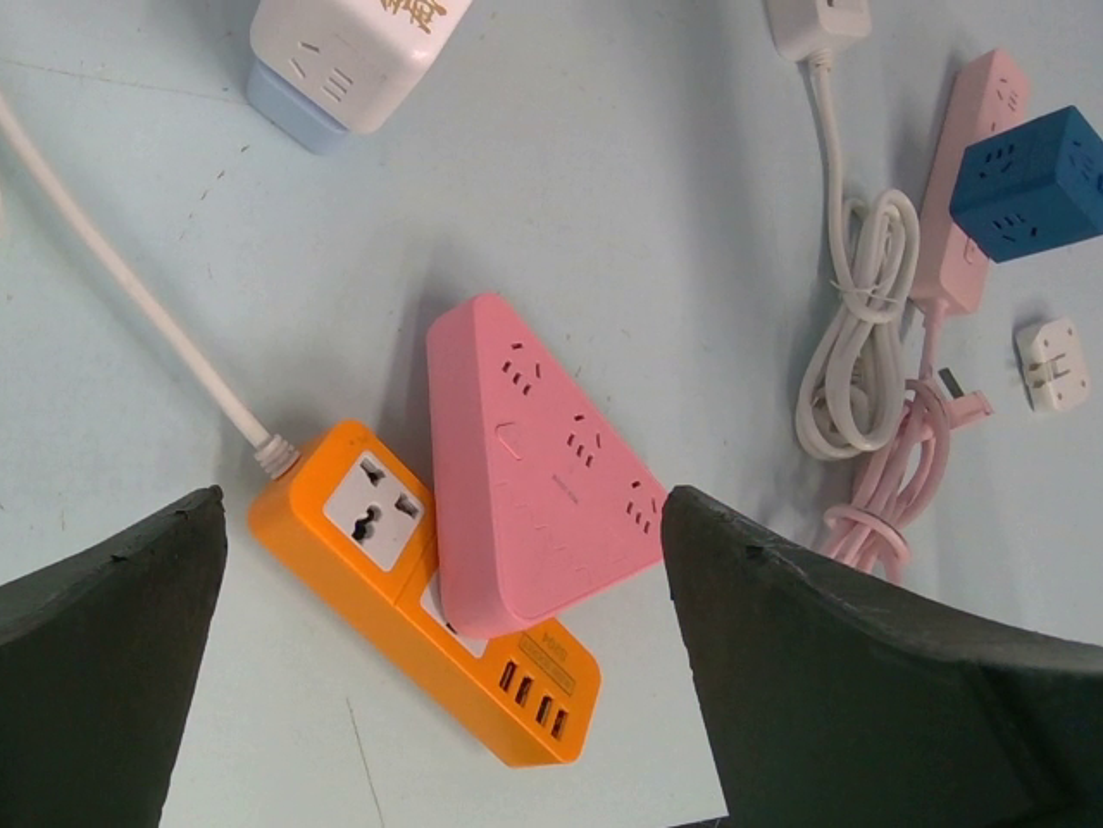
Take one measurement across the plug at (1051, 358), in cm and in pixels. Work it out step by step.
Real size: about 6.5 cm
Edges: (1043, 323), (1065, 410)
Size in the image = sqrt((1065 - 1043)^2 + (410 - 323)^2) = 90 px
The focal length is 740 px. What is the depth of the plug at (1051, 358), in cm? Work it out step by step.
Distance from the camera = focal length * real size / size in the image = 740 * 6.5 / 90 = 53.4 cm
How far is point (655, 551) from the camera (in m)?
0.32
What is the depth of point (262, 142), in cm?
30.0
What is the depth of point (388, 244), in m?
0.32
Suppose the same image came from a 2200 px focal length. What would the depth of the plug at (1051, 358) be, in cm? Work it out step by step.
Distance from the camera = focal length * real size / size in the image = 2200 * 6.5 / 90 = 158.9 cm
